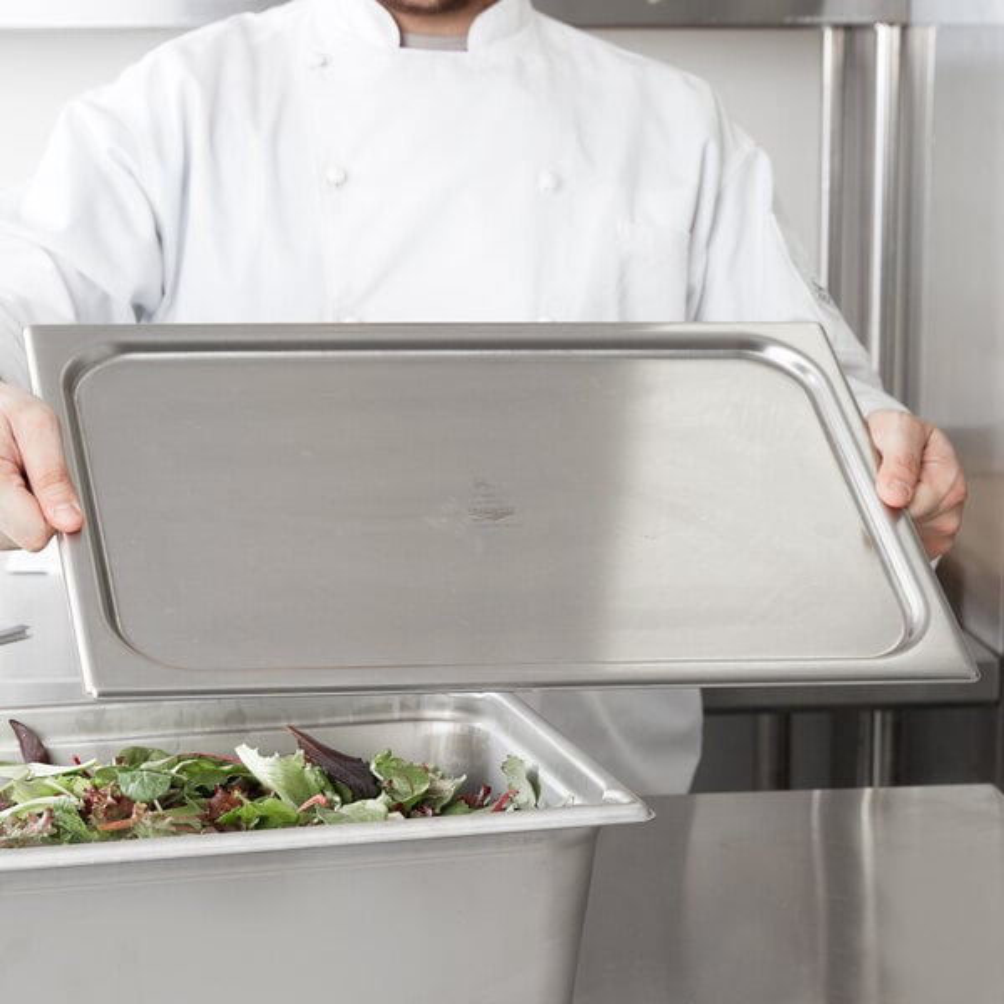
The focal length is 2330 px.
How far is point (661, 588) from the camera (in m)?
1.393
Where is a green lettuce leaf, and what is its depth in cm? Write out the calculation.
Position in the image: (286, 775)
Opposite edges: (236, 752), (337, 797)
Span in the image = √((337 − 236)² + (797 − 752)²) = 111 px
Physical span ≈ 6.8 cm
Distance from the camera = focal length × physical span / span in the image = 2330 × 6.8 / 111 = 142.7 cm
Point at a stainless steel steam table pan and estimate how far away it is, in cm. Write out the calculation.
Position in the image: (482, 512)
Opposite edges: (81, 486), (911, 532)
Span in the image = √((911 − 81)² + (532 − 486)²) = 831 px
Physical span ≈ 51.4 cm
Distance from the camera = focal length × physical span / span in the image = 2330 × 51.4 / 831 = 144.1 cm
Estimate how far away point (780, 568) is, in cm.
142.4
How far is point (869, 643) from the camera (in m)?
1.374
